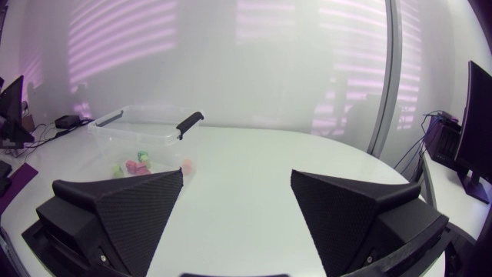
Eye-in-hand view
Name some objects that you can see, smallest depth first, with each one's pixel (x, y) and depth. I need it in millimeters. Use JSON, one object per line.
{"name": "clear plastic bin", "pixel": [133, 140], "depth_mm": 290}
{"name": "red candy", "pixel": [131, 165], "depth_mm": 351}
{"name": "green candy", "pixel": [118, 172], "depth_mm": 385}

